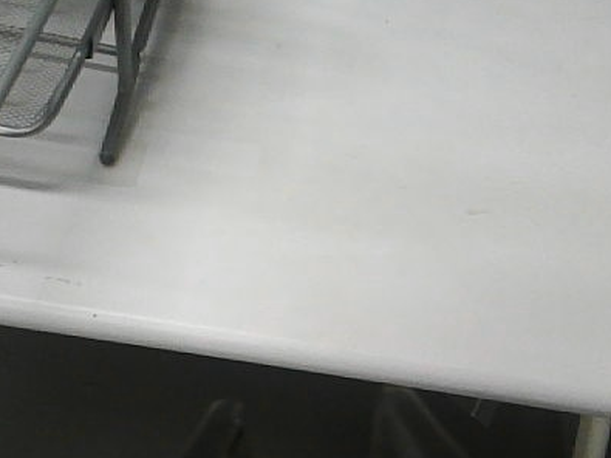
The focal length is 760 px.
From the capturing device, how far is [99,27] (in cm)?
46.6

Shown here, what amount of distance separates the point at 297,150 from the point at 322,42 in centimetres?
11.8

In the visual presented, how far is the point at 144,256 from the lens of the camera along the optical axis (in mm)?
455

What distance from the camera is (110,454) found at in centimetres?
112.3

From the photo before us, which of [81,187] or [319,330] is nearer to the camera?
[319,330]

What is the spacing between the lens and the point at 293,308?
0.445 m

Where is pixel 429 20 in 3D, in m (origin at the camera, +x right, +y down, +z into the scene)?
(0.101, -0.170, 0.628)

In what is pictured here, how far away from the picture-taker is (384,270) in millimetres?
470

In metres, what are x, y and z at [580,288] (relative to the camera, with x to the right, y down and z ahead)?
(0.173, 0.038, 0.481)

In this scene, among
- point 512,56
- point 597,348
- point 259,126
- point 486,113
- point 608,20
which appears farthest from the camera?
point 608,20

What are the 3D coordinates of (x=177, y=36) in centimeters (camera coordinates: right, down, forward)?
(-9.7, -14.5, 57.8)

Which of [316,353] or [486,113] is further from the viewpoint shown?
[486,113]

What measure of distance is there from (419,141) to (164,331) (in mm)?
232

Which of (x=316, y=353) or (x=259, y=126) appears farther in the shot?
(x=259, y=126)

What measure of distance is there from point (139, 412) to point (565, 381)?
33.28 inches

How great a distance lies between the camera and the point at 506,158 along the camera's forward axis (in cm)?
54.3

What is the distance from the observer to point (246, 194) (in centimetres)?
49.4

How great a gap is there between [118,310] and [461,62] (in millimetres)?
334

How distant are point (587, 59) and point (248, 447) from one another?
60.0 cm

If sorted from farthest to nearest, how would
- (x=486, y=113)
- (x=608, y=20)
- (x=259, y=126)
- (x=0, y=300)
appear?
1. (x=608, y=20)
2. (x=486, y=113)
3. (x=259, y=126)
4. (x=0, y=300)

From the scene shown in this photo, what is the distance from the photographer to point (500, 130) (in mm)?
560

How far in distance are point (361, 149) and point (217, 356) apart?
185 millimetres

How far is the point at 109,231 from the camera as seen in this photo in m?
0.463
